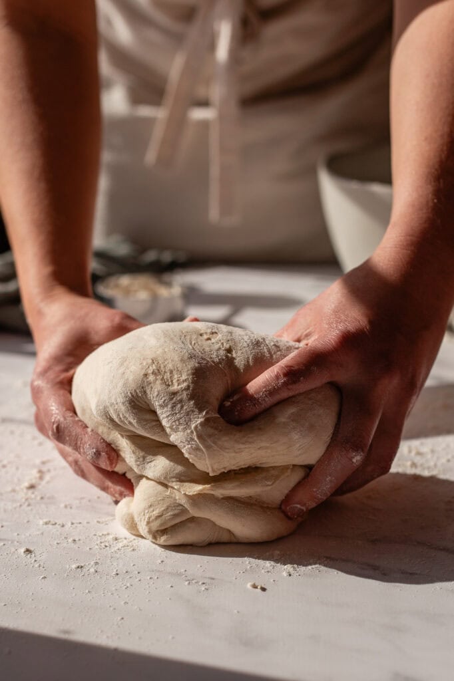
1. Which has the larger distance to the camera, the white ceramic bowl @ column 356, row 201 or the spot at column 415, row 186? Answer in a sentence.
The white ceramic bowl @ column 356, row 201 is the more distant one.
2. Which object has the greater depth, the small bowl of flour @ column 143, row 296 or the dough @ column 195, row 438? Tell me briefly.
The small bowl of flour, I'd say.
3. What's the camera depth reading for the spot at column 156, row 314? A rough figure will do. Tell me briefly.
49 in.
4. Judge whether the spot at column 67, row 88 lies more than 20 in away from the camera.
Yes.
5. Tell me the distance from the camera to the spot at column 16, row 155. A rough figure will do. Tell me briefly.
39 in.
